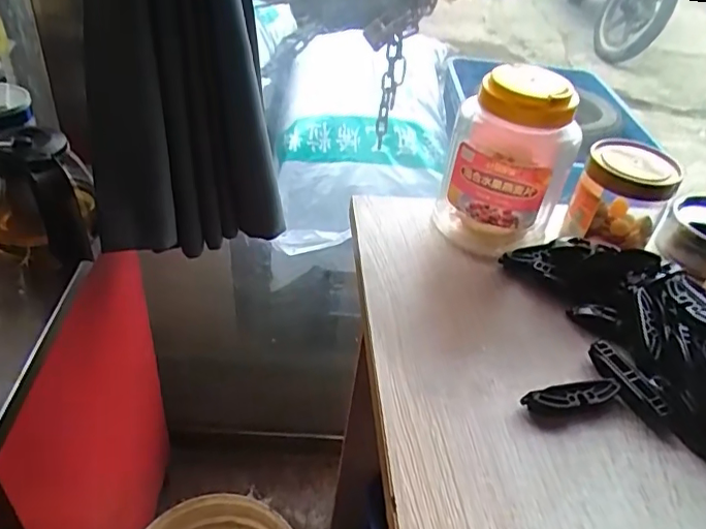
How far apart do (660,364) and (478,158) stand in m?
0.230

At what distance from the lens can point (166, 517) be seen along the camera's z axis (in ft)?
2.877

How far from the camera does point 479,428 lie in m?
0.426

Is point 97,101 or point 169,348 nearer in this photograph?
point 97,101

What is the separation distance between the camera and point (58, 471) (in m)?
0.866

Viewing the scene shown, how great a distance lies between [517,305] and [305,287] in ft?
2.311

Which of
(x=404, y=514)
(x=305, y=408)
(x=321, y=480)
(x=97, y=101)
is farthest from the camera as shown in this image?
(x=305, y=408)

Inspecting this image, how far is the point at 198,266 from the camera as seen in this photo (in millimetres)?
1106

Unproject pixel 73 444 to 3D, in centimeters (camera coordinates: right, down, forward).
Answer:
(-42.4, 27.3, 87.8)

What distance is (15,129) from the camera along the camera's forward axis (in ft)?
1.800

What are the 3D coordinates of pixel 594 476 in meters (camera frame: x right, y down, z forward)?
(0.167, 0.147, 0.402)

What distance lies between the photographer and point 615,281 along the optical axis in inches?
20.96

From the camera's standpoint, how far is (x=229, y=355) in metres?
1.320

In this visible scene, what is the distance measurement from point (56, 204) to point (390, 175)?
2.214ft

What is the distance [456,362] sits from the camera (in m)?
0.481

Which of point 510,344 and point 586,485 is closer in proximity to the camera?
point 586,485

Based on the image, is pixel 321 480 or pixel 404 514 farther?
pixel 321 480

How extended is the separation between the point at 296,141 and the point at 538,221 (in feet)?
2.411

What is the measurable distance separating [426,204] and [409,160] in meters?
0.617

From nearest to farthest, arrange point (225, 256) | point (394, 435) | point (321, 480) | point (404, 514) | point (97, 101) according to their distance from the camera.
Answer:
point (404, 514) → point (394, 435) → point (97, 101) → point (225, 256) → point (321, 480)

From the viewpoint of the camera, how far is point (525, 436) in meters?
0.426

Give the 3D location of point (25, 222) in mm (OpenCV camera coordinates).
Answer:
(-316, -40, 558)

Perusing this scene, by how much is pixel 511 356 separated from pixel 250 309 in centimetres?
82.7
